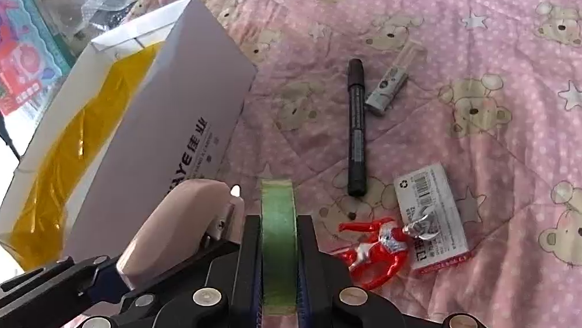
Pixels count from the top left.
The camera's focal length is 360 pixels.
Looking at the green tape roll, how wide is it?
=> 1 cm
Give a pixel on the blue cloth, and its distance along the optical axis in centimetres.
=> This image doesn't seem to have a blue cloth in it.
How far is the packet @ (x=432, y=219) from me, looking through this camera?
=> 21 cm
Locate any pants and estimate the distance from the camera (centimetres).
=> I don't see any pants in this image.
